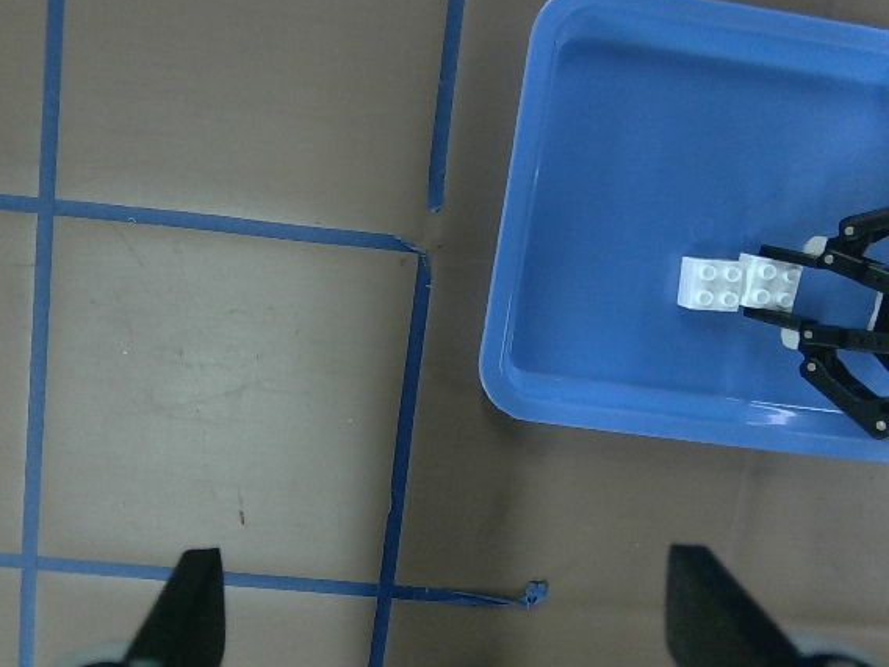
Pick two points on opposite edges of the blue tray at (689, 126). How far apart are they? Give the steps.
Physical span ~ 26.5 cm
Opposite edges: (680, 437), (734, 5)
Apparent span = sqrt((734 - 680)**2 + (437 - 5)**2) = 435 px
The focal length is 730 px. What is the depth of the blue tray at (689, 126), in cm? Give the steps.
Depth = focal length * physical span / apparent span = 730 * 26.5 / 435 = 44.5 cm
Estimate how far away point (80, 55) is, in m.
0.45
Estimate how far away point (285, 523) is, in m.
0.49
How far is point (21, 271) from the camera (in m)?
0.46
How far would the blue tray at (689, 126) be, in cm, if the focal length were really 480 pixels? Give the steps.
Depth = focal length * physical span / apparent span = 480 * 26.5 / 435 = 29.2 cm
